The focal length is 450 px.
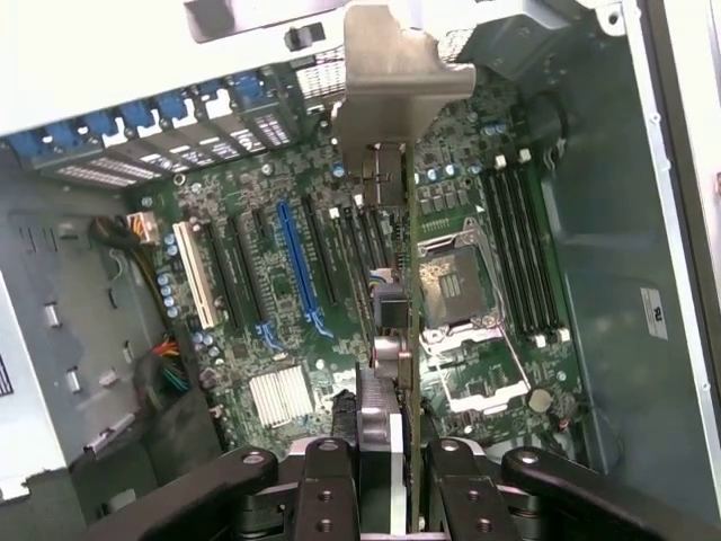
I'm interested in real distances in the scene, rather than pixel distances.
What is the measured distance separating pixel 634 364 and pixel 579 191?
0.122 m

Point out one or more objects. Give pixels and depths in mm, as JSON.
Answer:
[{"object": "gpu", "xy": [397, 90], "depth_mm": 92}, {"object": "motherboard", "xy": [282, 327], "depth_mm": 365}]

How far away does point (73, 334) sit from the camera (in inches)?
10.08

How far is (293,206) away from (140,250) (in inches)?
4.89

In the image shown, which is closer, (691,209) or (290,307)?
(691,209)

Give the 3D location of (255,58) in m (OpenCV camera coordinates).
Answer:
(-0.048, -0.101, 0.204)

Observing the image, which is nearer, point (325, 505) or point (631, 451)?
point (325, 505)

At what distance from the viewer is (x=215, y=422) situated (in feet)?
1.221

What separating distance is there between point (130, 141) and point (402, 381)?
216mm

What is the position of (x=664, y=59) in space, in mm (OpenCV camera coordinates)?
(145, -103, 208)

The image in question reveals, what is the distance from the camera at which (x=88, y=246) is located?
0.293m

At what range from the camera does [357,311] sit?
1.192ft

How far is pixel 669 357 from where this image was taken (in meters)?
0.245

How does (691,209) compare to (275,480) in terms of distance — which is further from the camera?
(691,209)

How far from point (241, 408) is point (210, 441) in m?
0.041

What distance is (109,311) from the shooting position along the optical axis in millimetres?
299

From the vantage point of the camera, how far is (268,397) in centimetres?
36.4

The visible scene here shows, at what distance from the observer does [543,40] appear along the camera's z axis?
0.241 metres
